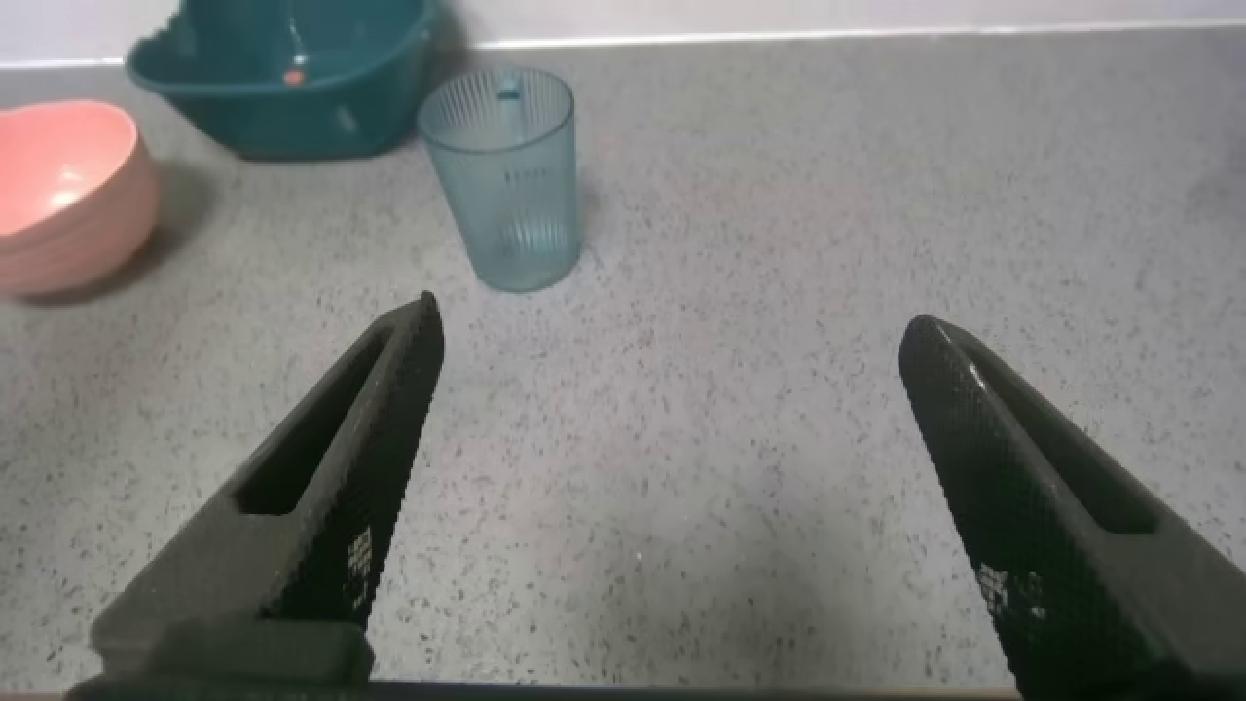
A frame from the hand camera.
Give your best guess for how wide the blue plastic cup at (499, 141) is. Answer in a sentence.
That'd be about 7.3 cm.
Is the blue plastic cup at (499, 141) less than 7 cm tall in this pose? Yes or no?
No
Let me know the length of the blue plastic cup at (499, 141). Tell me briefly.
around 12.8 cm
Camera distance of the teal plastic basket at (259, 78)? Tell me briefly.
About 54.2 cm from the camera.
